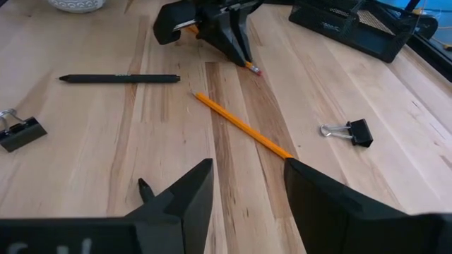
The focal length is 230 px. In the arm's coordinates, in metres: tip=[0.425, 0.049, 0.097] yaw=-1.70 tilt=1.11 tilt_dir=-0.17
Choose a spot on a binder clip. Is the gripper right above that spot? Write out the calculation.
Binder clip: pixel (25, 131)
Where the gripper would land: (233, 235)
Error right in the image ≈ -0.195 m
Error up in the image ≈ 0.079 m
Image right, in the arm's axes = (cos(yaw), sin(yaw)) = (cos(-1.70), sin(-1.70)) = (-0.129, -0.992)
Image up, in the arm's axes = (-sin(yaw), cos(yaw)) = (0.992, -0.129)
Move = error right · image right + error up · image up = -0.195 · (-0.129, -0.992) + 0.079 · (0.992, -0.129) = (0.104, 0.183) m
New position = tip + move = (0.425, 0.049) + (0.104, 0.183) = (0.529, 0.232) m
Length of the move = √(0.104² + 0.183²) = 0.210 m
Lined up (within 0.02 m)? 0.210 ≥ 0.02, so no
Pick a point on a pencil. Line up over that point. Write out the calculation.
Pencil: pixel (201, 97)
Where the gripper would land: (233, 235)
Error right in the image ≈ -0.039 m
Error up in the image ≈ 0.152 m
Image right, in the arm's axes = (cos(yaw), sin(yaw)) = (cos(-1.70), sin(-1.70)) = (-0.129, -0.992)
Image up, in the arm's axes = (-sin(yaw), cos(yaw)) = (0.992, -0.129)
Move = error right · image right + error up · image up = -0.039 · (-0.129, -0.992) + 0.152 · (0.992, -0.129) = (0.156, 0.019) m
New position = tip + move = (0.425, 0.049) + (0.156, 0.019) = (0.581, 0.068) m
Length of the move = √(0.156² + 0.019²) = 0.157 m
Already lined up (within 0.02 m)? 0.157 ≥ 0.02, so no
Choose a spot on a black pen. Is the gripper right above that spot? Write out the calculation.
Black pen: pixel (74, 77)
Where the gripper would land: (233, 235)
Error right in the image ≈ -0.190 m
Error up in the image ≈ 0.165 m
Image right, in the arm's axes = (cos(yaw), sin(yaw)) = (cos(-1.70), sin(-1.70)) = (-0.129, -0.992)
Image up, in the arm's axes = (-sin(yaw), cos(yaw)) = (0.992, -0.129)
Move = error right · image right + error up · image up = -0.190 · (-0.129, -0.992) + 0.165 · (0.992, -0.129) = (0.188, 0.167) m
New position = tip + move = (0.425, 0.049) + (0.188, 0.167) = (0.613, 0.216) m
Length of the move = √(0.188² + 0.167²) = 0.251 m
Lined up (within 0.02 m)? 0.251 ≥ 0.02, so no
